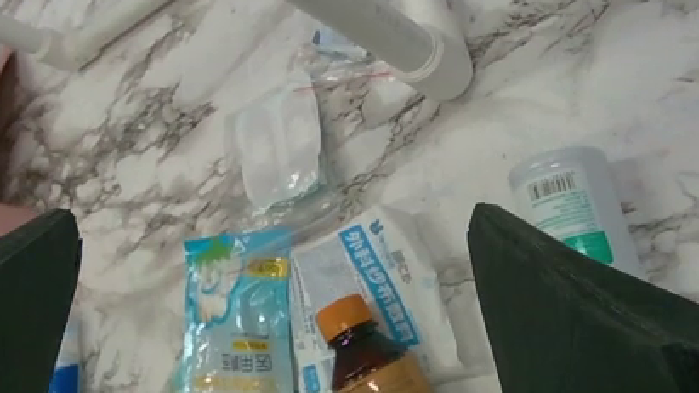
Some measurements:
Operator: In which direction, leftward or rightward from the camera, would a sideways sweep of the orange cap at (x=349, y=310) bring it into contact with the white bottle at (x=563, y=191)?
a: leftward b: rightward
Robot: b
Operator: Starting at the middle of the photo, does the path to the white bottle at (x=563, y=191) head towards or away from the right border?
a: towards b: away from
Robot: a
